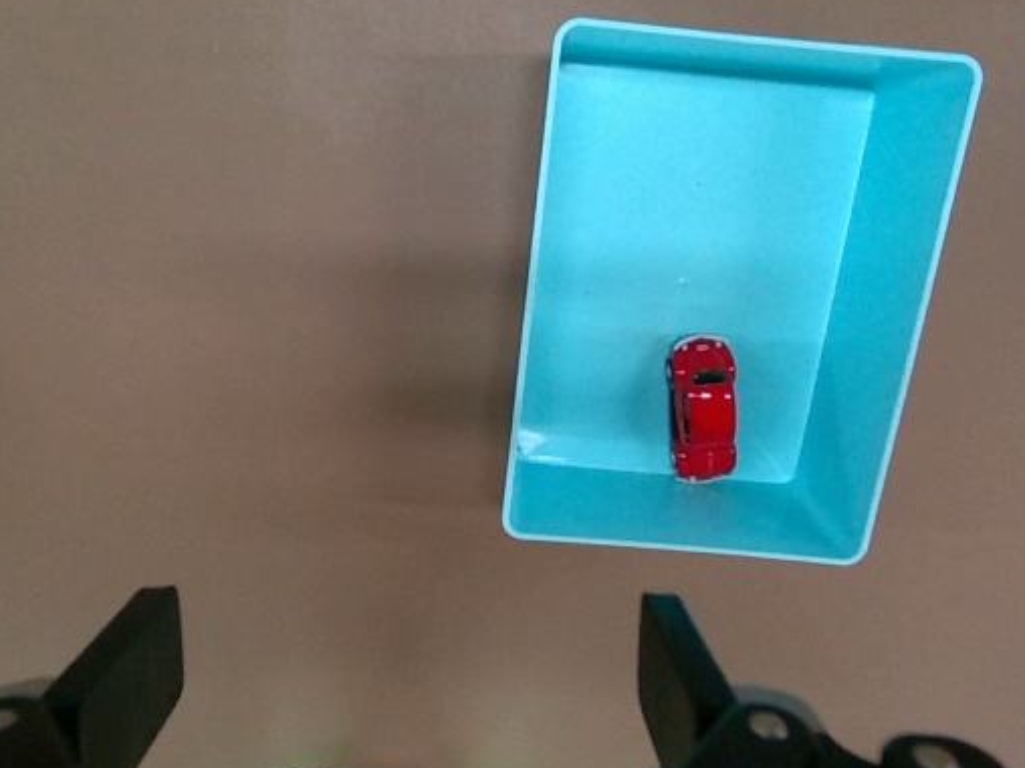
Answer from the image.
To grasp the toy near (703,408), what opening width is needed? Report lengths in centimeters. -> 4.5
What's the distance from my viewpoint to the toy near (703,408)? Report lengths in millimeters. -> 550
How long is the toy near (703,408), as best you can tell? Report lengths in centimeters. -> 10.6
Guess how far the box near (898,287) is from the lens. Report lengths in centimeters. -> 49.3
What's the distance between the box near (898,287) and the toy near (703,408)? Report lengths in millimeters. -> 147
